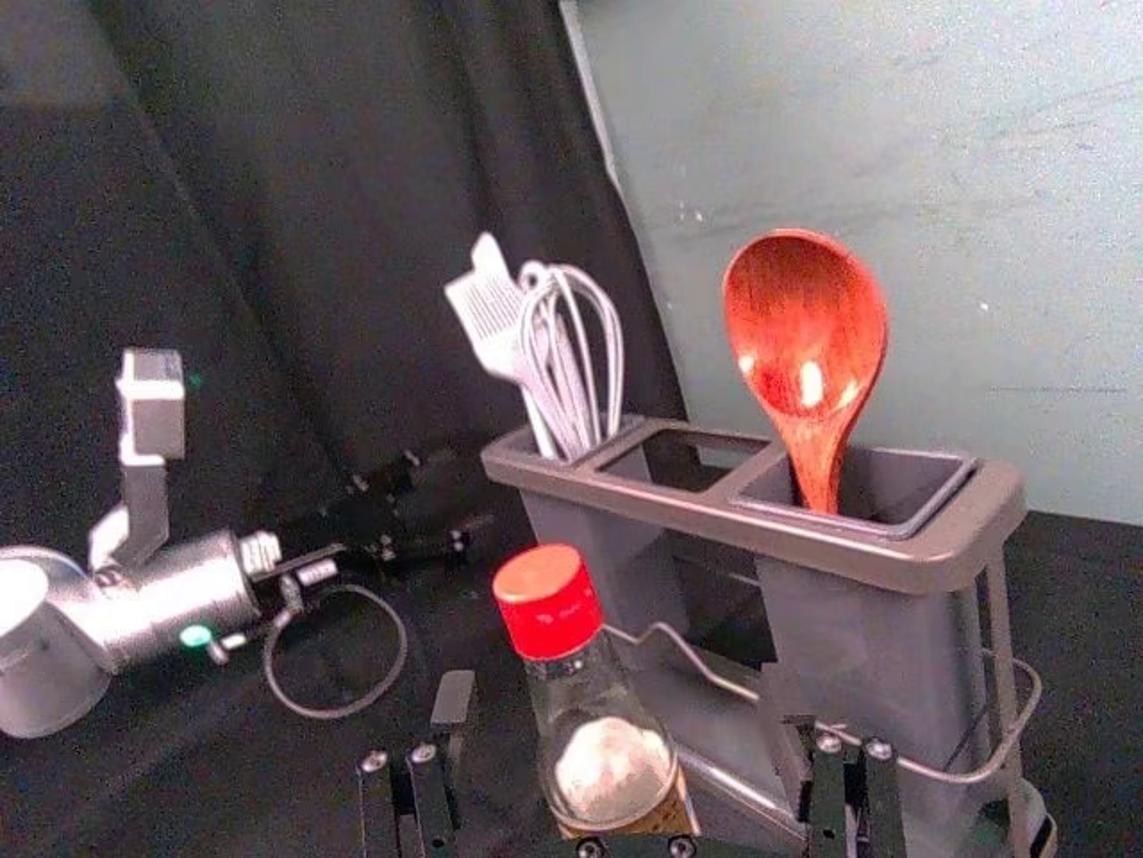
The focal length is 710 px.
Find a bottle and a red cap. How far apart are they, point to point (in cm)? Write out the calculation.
Bottle: pixel (609, 760), depth ≈ 21.9 cm
Red cap: pixel (545, 594), depth ≈ 20.5 cm
Difference across the image ≈ 5.9 cm
Depth difference = 21.9 − 20.5 = 1.4 cm
Total distance = √(difference across the image² + depth difference²) = √(5.9² + 1.4²) = 6.1 cm
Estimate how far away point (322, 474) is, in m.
0.885
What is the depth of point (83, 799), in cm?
45.2
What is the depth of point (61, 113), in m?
0.663
